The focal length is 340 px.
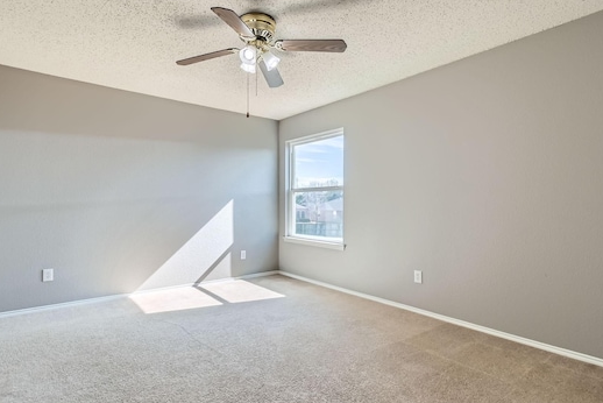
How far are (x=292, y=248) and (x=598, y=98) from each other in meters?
3.67

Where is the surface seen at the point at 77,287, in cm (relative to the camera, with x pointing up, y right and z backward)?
(-93, -243, -349)

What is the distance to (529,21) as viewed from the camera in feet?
8.38

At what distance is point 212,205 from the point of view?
455cm

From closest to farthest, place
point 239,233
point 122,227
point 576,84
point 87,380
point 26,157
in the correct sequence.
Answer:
point 87,380 → point 576,84 → point 26,157 → point 122,227 → point 239,233

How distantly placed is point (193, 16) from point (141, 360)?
2455 millimetres

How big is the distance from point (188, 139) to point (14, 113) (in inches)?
69.9

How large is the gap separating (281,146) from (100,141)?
2.52 metres

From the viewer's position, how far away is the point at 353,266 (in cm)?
414

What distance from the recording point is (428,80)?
3403mm

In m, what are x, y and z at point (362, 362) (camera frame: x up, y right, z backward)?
(-1.11, 0.41, -2.32)

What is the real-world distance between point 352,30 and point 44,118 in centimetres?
313

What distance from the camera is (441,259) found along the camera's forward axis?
3291 millimetres

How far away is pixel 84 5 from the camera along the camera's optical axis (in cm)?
221

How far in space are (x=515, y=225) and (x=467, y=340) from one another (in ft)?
3.31

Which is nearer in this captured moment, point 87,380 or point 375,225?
point 87,380

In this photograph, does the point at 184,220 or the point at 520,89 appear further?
the point at 184,220

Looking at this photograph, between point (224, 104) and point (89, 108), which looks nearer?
point (89, 108)

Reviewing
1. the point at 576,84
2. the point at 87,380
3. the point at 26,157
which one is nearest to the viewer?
the point at 87,380

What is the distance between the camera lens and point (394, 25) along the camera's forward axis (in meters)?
2.56

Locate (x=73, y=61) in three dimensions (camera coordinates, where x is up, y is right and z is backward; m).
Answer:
(1.30, -2.12, -3.04)

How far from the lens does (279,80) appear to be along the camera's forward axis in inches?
108

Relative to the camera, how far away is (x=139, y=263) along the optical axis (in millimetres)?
3914
